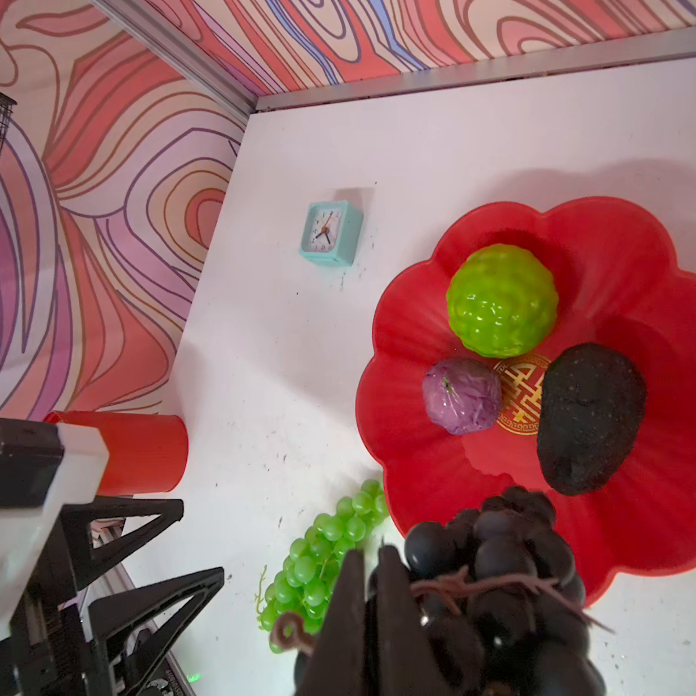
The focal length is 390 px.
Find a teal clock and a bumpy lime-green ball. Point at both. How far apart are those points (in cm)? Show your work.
Teal clock: pixel (334, 221), depth ≈ 43.9 cm
Bumpy lime-green ball: pixel (500, 296), depth ≈ 26.3 cm
Gap in the image plane ≈ 16.5 cm
Depth gap = 43.9 - 26.3 = 17.6 cm
Distance = √(gap in the image plane² + depth gap²) = √(16.5² + 17.6²) = 24.1 cm
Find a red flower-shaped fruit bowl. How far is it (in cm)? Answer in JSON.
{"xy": [655, 523], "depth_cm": 22.2}
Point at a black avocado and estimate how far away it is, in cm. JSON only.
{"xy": [593, 385], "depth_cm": 23.4}
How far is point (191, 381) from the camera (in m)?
0.588
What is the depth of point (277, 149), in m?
0.574
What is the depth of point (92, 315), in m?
0.584
